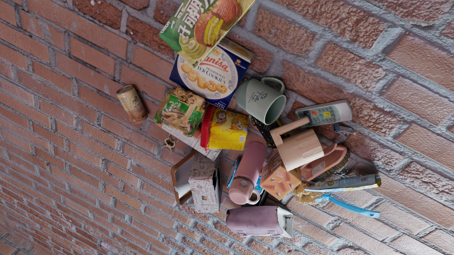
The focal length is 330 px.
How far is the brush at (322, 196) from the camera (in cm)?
98.5
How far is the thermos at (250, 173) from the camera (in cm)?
92.7
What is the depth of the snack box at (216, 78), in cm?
84.6
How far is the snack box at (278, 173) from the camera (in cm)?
95.0
